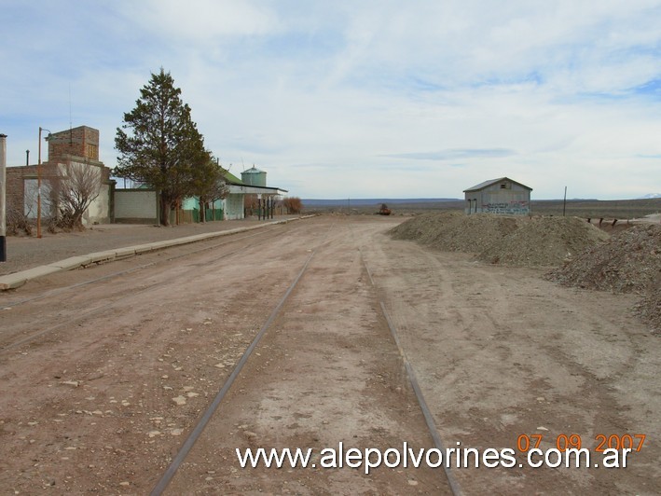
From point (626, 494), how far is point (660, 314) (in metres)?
6.35

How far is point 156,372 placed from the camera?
6576mm

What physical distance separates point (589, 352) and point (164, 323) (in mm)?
5958

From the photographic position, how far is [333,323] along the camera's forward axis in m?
9.47

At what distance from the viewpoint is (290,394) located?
591 cm

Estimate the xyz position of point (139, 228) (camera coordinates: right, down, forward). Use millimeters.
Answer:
(-12910, -1289, 41167)

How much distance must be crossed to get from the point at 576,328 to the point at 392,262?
10908 mm

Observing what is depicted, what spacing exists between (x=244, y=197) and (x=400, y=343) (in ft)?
236

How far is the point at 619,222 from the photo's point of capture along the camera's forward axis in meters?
34.2

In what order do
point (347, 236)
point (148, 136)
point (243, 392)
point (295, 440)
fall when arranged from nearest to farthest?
point (295, 440) < point (243, 392) < point (347, 236) < point (148, 136)

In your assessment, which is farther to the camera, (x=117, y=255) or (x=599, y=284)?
(x=117, y=255)

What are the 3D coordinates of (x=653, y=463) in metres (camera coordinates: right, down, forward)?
(2.35, 1.57, 4.43)

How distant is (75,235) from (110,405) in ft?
97.1

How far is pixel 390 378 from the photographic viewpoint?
654cm

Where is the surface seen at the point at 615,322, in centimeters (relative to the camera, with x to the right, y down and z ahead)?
(455, 118, 972)

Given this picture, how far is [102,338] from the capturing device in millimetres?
8127

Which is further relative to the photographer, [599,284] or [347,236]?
[347,236]

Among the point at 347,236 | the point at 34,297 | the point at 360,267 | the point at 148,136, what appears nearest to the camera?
the point at 34,297

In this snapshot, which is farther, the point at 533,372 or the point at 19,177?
the point at 19,177

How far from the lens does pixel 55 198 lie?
113 ft

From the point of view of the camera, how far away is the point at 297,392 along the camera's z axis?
5.99 m

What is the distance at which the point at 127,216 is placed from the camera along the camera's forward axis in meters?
50.6

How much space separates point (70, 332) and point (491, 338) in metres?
5.91
